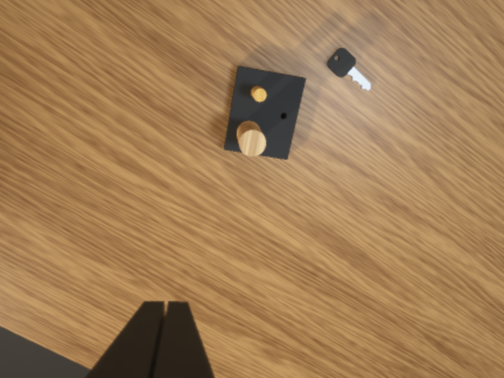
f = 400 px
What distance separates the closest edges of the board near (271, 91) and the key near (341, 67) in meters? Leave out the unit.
0.021
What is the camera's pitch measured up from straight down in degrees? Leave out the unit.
19
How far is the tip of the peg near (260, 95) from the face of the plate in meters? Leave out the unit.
0.025
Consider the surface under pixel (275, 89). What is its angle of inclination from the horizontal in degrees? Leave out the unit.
0
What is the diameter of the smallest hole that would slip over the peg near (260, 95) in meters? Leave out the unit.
0.010
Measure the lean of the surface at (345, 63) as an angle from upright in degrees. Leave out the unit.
90
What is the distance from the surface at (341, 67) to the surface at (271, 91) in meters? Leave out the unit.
0.062
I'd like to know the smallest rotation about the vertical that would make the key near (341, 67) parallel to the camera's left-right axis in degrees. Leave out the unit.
41
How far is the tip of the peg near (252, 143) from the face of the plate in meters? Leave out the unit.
0.042
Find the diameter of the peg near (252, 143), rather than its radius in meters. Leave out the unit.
0.020
